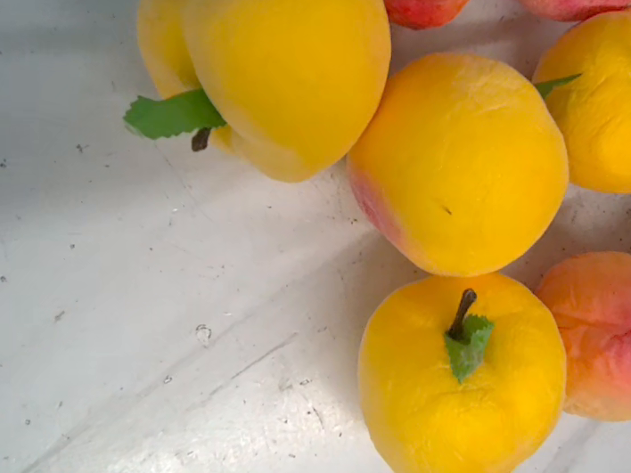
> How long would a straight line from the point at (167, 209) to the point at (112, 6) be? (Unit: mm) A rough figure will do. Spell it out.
Seventy-one millimetres
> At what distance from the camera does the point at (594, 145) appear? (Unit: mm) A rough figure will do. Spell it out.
Two hundred twenty-three millimetres
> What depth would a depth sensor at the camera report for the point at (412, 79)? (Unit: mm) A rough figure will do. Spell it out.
One hundred ninety-six millimetres
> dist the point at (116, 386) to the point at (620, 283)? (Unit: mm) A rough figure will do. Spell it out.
One hundred ninety-seven millimetres
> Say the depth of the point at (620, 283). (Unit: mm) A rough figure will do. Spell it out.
Two hundred thirty millimetres
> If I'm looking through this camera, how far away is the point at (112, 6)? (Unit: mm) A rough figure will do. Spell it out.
Two hundred twenty millimetres
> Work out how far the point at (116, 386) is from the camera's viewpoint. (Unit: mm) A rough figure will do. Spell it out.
Two hundred thirty-two millimetres
